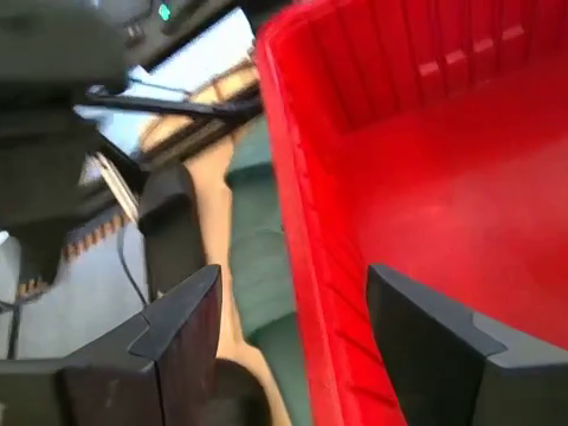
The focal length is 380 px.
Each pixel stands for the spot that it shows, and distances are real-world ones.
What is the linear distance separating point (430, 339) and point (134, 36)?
3.203ft

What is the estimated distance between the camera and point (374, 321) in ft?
0.324

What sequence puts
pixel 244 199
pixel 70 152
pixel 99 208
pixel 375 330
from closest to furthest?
pixel 375 330 → pixel 70 152 → pixel 244 199 → pixel 99 208

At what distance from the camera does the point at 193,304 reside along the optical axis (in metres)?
0.076

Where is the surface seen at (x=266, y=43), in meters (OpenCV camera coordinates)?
(-0.019, -0.178, 0.400)

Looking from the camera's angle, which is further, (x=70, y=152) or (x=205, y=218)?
(x=205, y=218)

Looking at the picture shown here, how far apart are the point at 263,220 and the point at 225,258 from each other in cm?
9.4

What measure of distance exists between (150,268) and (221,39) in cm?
51.7

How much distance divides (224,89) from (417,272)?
1.630 feet

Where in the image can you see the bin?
(468,179)

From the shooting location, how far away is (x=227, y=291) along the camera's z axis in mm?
502

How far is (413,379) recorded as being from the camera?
0.082 metres

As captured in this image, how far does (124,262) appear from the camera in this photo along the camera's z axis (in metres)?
0.623

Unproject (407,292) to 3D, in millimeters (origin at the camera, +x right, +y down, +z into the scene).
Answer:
(27, 18, 86)

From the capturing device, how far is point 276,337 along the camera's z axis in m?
0.401

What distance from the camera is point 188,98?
74.8 cm

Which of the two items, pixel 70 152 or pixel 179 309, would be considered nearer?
pixel 179 309

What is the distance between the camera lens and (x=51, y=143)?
0.173 metres
